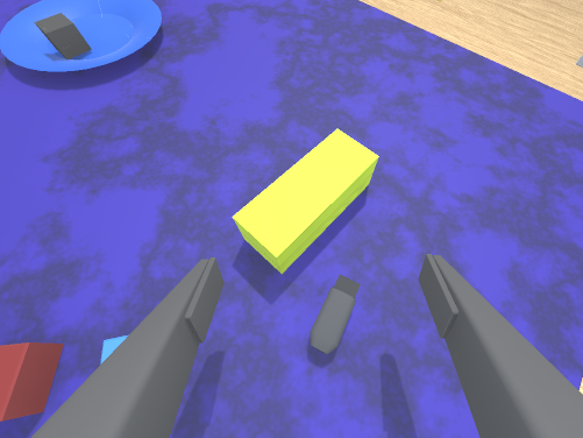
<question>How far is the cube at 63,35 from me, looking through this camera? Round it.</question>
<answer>about 27 cm</answer>
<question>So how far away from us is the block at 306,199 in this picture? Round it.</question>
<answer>about 17 cm</answer>
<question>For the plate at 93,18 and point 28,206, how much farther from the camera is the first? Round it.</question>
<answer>about 10 cm</answer>
